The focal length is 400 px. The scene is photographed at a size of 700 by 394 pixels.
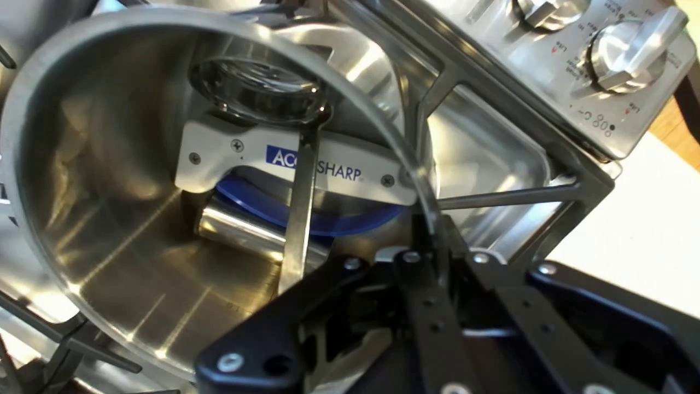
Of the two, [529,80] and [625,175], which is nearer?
[529,80]

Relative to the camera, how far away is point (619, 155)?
0.286 m

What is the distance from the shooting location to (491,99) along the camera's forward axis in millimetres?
283

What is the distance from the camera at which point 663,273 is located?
33.6 cm

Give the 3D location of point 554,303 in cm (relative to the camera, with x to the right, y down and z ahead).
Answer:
(5.9, 3.1, 11.6)

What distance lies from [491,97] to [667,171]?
0.161m

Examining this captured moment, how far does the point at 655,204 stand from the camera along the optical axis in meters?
0.323

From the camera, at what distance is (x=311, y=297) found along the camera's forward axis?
10.7cm

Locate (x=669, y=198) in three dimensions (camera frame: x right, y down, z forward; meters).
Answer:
(0.253, 0.000, 0.321)

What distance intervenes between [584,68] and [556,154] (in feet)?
0.203

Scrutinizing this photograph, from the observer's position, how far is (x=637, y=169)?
0.318 meters

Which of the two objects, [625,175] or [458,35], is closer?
[458,35]

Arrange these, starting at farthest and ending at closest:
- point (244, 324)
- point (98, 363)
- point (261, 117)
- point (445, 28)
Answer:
point (98, 363)
point (445, 28)
point (261, 117)
point (244, 324)

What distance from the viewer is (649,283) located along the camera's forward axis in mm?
339

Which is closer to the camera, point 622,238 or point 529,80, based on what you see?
point 529,80

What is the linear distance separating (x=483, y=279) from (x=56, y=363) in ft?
1.547

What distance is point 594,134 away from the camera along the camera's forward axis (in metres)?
0.285

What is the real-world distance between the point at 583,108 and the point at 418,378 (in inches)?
10.87

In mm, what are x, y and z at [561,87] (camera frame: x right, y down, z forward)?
(147, -78, 283)

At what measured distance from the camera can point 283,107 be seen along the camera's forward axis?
0.175 meters

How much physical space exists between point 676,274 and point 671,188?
75 millimetres

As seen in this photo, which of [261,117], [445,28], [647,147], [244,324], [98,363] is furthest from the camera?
[98,363]

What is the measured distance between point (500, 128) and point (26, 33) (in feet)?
1.287
